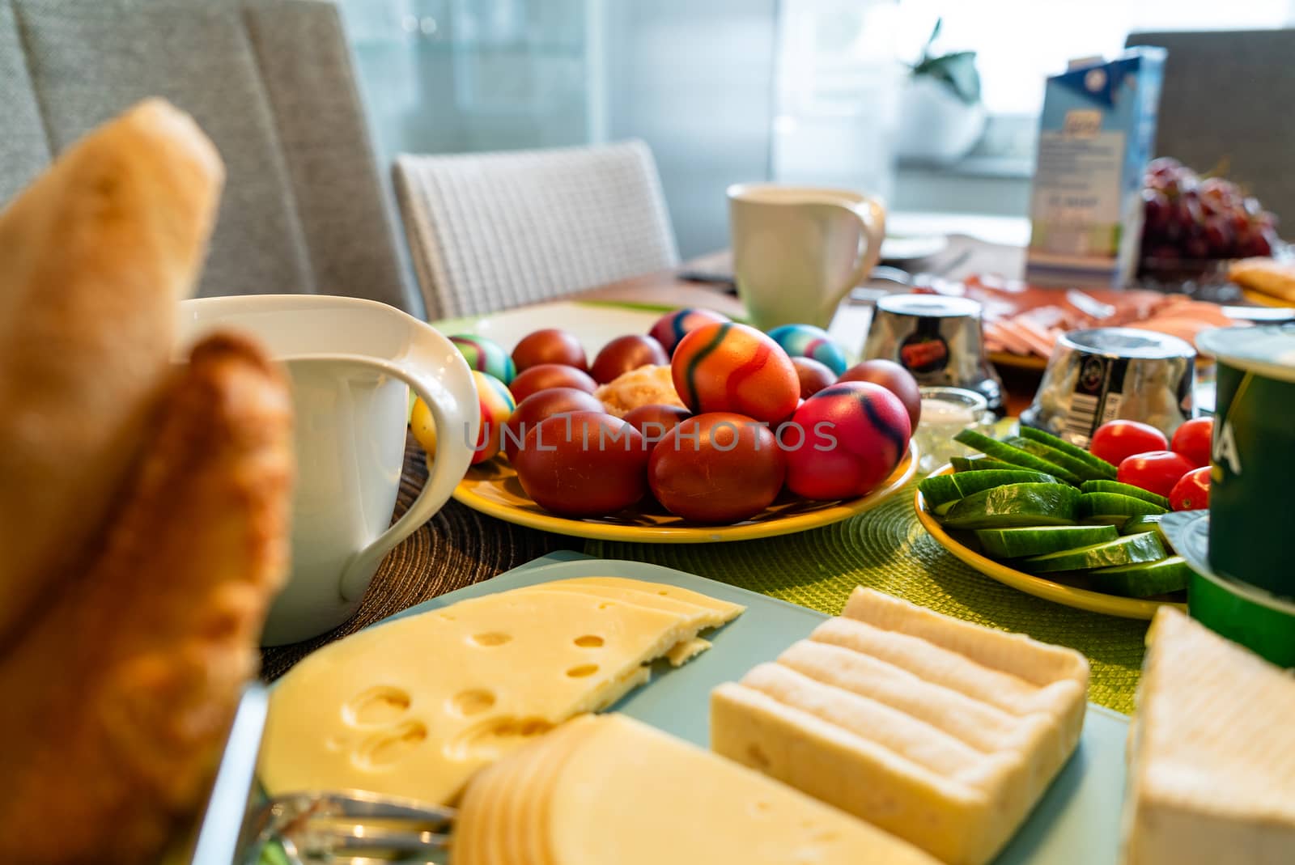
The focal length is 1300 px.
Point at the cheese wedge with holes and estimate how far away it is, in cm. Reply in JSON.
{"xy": [469, 685], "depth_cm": 41.3}
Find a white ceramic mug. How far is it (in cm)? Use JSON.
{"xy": [350, 435], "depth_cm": 45.4}
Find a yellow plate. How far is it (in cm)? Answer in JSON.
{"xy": [664, 524], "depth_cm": 52.9}
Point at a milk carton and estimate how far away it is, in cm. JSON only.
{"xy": [1093, 168], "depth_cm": 94.9}
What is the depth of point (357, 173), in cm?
119.2
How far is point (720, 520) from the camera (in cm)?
51.8
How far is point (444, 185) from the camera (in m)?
1.114
